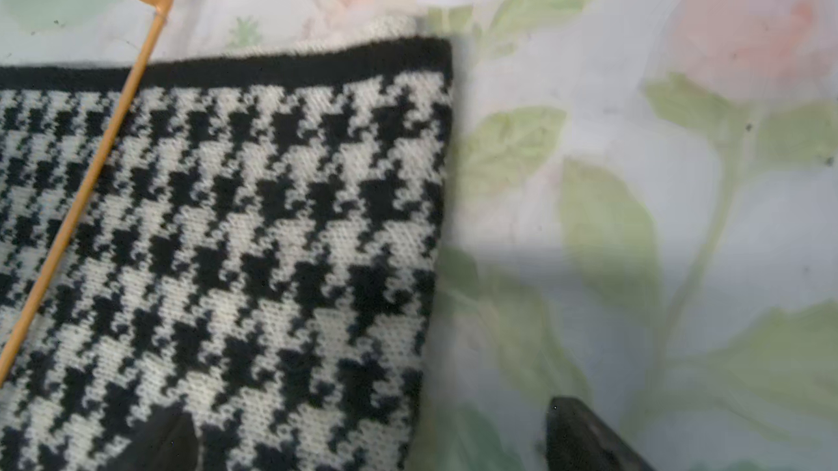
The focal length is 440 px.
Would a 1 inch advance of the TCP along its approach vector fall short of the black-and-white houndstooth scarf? yes
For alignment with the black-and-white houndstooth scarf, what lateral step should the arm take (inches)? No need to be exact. 2 to the left
